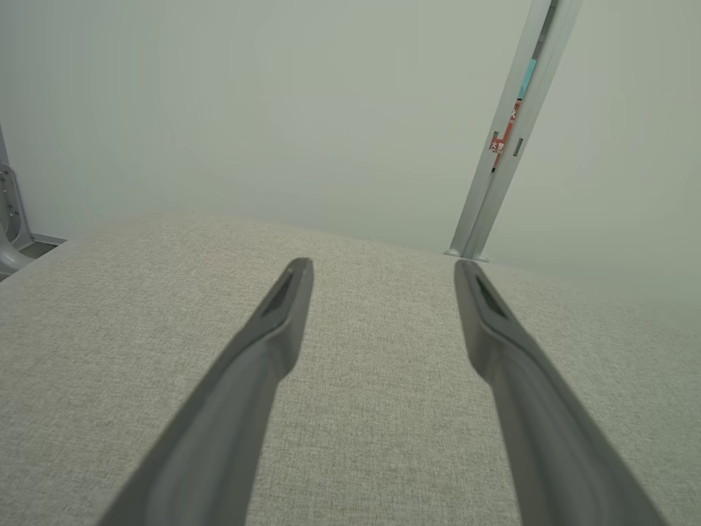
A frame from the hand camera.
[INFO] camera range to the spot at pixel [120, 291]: 31.2 cm.
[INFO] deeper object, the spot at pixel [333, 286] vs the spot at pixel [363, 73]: The spot at pixel [363, 73].
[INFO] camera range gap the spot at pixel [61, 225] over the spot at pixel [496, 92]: 21.9 cm.
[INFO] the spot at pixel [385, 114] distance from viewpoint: 65.6 cm.
